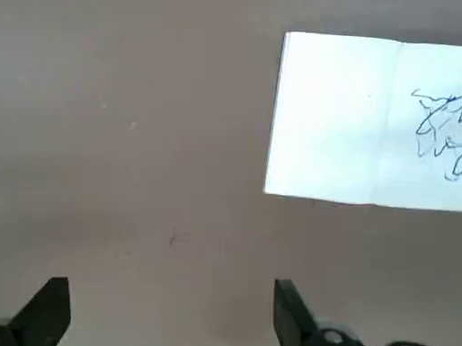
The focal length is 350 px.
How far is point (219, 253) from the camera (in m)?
0.505
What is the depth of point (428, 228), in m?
0.478
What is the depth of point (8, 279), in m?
0.534
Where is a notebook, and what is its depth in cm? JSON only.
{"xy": [375, 122], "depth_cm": 44.6}
